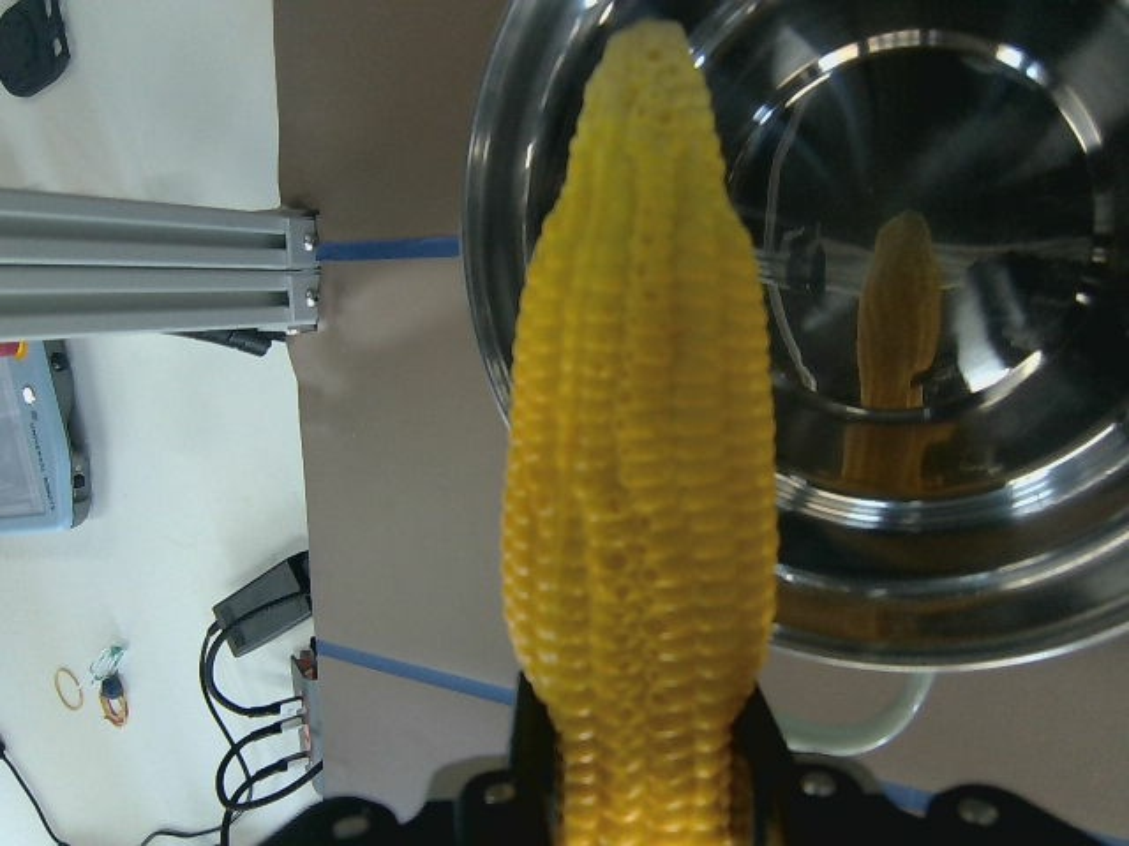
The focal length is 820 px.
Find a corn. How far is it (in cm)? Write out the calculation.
Location: (641, 474)
Edges: (512, 433), (773, 433)
Span in pixels = 773 - 512 = 261 px
True span: about 4.3 cm
Depth = focal length * true span / span in pixels = 820 * 4.3 / 261 = 13.5 cm
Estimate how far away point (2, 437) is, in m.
0.740
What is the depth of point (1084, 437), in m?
0.267
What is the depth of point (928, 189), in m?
0.286
